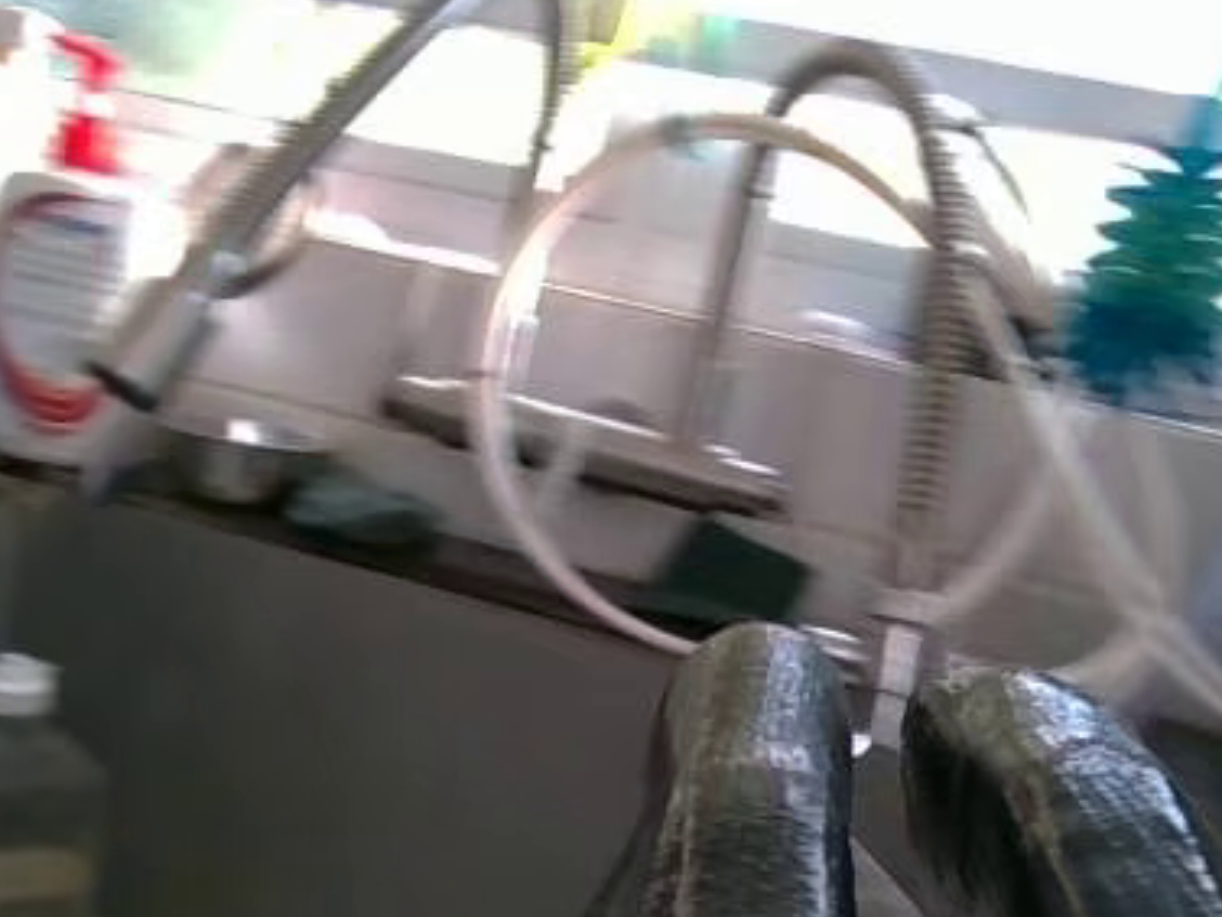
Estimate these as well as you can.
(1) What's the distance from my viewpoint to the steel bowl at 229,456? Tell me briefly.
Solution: Relative to the camera, the steel bowl at 229,456 sits at a depth of 0.587 m.
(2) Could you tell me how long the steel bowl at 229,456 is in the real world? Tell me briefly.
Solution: The real-world length of the steel bowl at 229,456 comes to approximately 0.070 m.
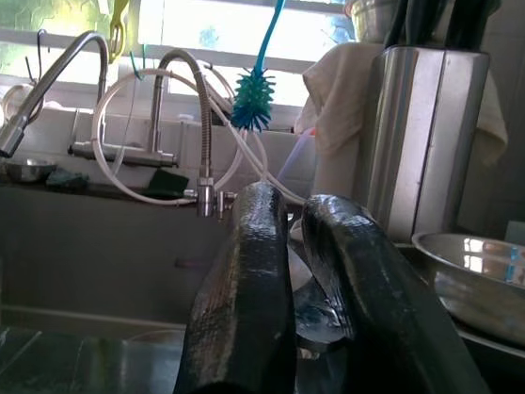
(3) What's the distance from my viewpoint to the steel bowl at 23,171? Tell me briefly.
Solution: Relative to the camera, the steel bowl at 23,171 sits at a depth of 0.628 m.
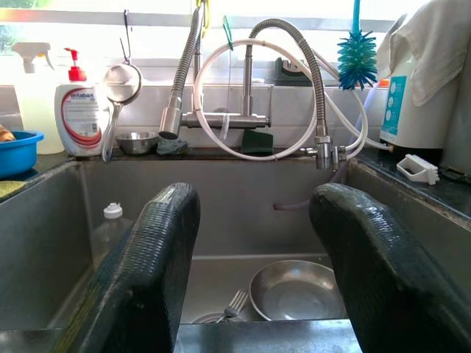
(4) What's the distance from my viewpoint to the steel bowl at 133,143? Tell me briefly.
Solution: Relative to the camera, the steel bowl at 133,143 sits at a depth of 0.549 m.
